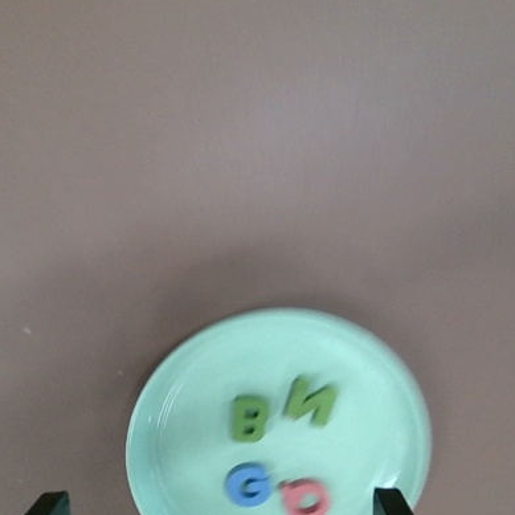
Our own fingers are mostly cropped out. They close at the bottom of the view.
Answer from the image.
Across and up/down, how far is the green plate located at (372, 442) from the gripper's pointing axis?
Right by 9.4 centimeters, down by 5.3 centimeters.
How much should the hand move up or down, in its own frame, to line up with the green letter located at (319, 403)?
Down by 2.3 centimeters.
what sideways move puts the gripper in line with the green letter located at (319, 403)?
Right by 5.6 centimeters.
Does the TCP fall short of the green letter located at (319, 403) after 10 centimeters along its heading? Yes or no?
Yes.
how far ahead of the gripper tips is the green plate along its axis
18.6 centimeters.
